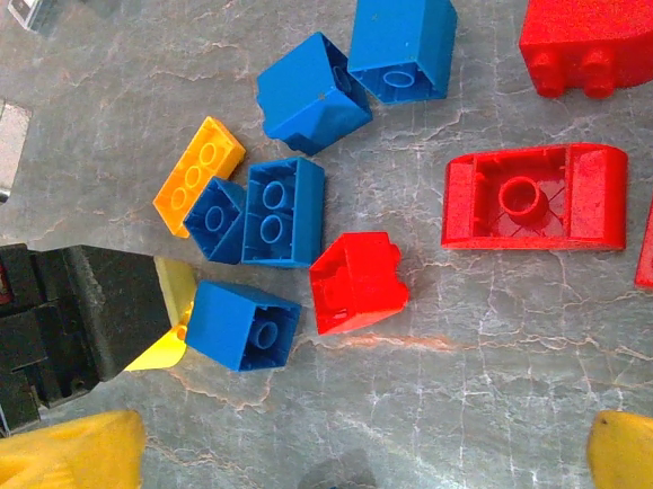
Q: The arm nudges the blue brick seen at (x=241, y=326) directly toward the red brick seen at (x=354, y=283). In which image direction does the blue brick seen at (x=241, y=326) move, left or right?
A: right
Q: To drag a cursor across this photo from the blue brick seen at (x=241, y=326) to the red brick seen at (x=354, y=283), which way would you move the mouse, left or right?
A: right
